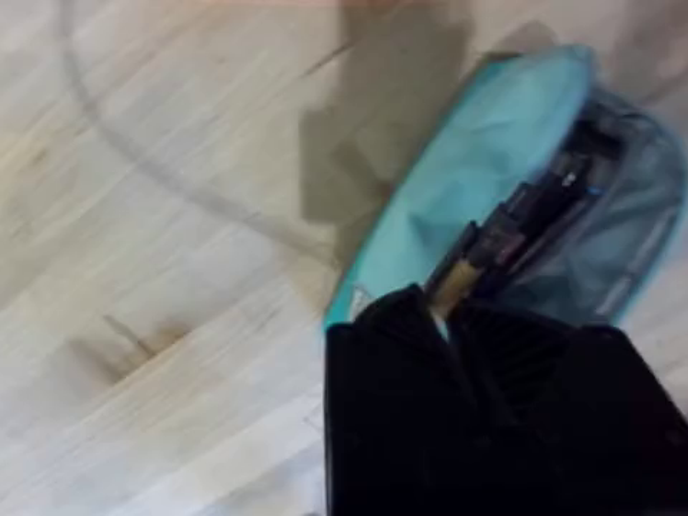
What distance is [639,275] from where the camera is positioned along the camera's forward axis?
0.278m

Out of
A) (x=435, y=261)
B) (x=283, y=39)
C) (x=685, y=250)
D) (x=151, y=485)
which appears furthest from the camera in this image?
(x=151, y=485)

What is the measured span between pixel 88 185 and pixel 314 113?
0.144 metres

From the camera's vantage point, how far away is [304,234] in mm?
338

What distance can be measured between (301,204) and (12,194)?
0.177 metres

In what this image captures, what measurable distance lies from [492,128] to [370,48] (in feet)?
0.274

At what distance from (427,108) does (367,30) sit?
0.056m

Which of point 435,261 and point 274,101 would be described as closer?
point 435,261

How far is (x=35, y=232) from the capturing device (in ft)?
1.049

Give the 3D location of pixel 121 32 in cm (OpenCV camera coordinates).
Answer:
(-12.2, -12.3, 28.0)

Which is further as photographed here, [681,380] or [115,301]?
[681,380]

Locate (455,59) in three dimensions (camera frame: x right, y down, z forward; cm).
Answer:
(6.3, -11.3, 30.3)

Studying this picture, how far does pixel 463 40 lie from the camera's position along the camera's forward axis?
0.984 feet

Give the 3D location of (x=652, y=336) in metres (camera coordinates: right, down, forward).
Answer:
(0.229, 0.058, 0.400)

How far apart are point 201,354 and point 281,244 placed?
103mm

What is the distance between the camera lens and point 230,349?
1.208ft

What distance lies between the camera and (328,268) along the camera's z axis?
0.350 meters

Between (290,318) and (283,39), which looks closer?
(283,39)

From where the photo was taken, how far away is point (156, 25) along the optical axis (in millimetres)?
280

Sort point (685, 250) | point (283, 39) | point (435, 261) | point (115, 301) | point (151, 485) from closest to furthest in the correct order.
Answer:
1. point (435, 261)
2. point (283, 39)
3. point (115, 301)
4. point (685, 250)
5. point (151, 485)

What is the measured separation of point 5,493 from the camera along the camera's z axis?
0.402 meters

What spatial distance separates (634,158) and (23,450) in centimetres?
45.8

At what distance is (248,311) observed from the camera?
0.358 m
